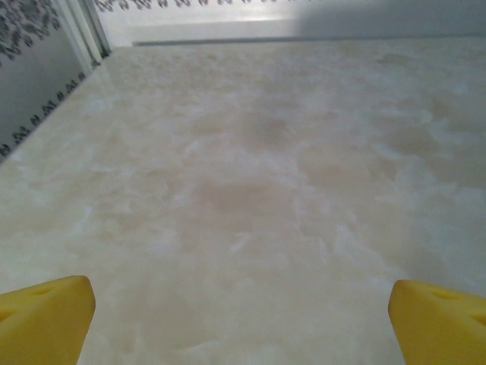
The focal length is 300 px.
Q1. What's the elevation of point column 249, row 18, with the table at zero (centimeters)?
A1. 1.7 centimetres.

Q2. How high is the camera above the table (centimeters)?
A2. 16.1 centimetres.

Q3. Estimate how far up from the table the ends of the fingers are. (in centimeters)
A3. 7.0 centimetres.

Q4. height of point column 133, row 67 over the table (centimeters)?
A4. 0.0 centimetres.

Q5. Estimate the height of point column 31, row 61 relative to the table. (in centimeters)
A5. 2.0 centimetres.

